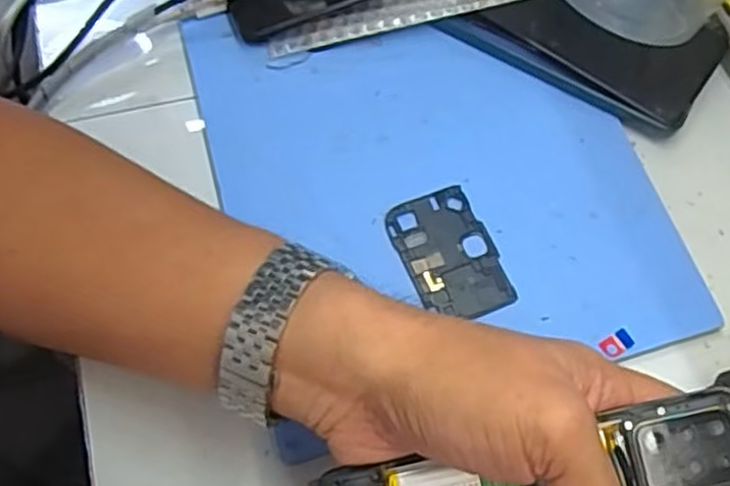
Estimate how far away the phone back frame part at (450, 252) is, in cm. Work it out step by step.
Edges: (419, 197), (480, 320)
True size ≈ 6.8 cm
Size in the image = √((480 − 419)² + (320 − 197)²) = 137 px
Focal length ≈ 750 px
Distance from the camera = focal length × true size ÷ size in the image = 750 × 6.8 ÷ 137 = 37.2 cm
